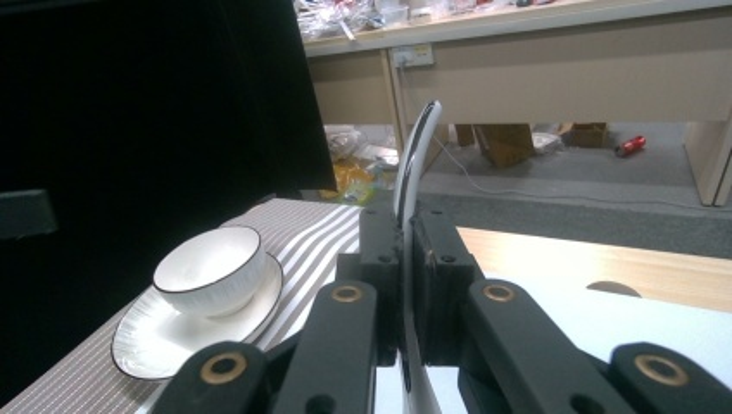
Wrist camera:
<question>how far apart the point at (320, 197) and the black-rimmed white bowl near (209, 268)
Answer in a sentence.</question>
<answer>Taking depth into account, the point at (320, 197) and the black-rimmed white bowl near (209, 268) are 150.4 centimeters apart.</answer>
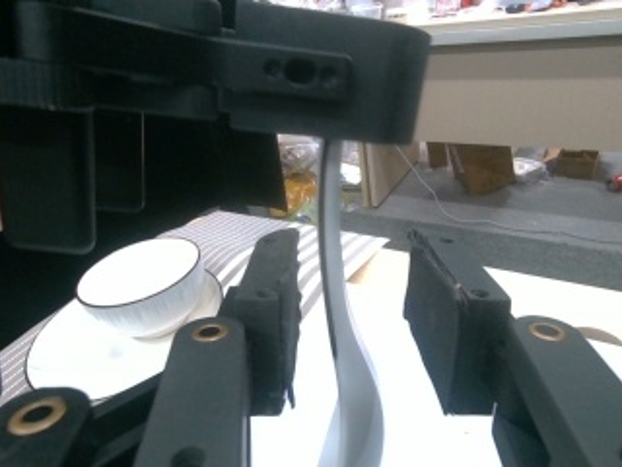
<question>how far apart the handle near (339, 322) and the point at (306, 423)
Answer in a sentence.</question>
<answer>Taking depth into account, the handle near (339, 322) and the point at (306, 423) are 26.4 centimeters apart.</answer>
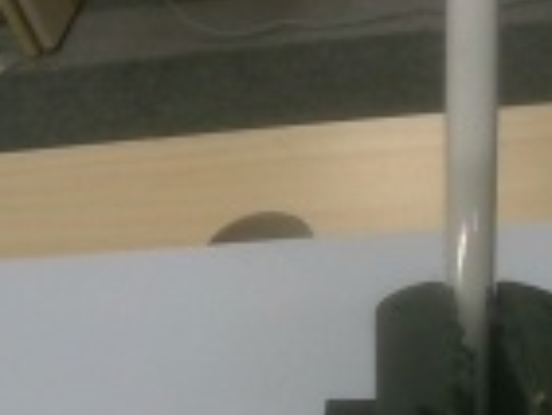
<question>how far apart the point at (416, 338) and the point at (119, 268)
Answer in a sentence.</question>
<answer>Taking depth into account, the point at (416, 338) and the point at (119, 268) are 27.8 centimeters apart.</answer>
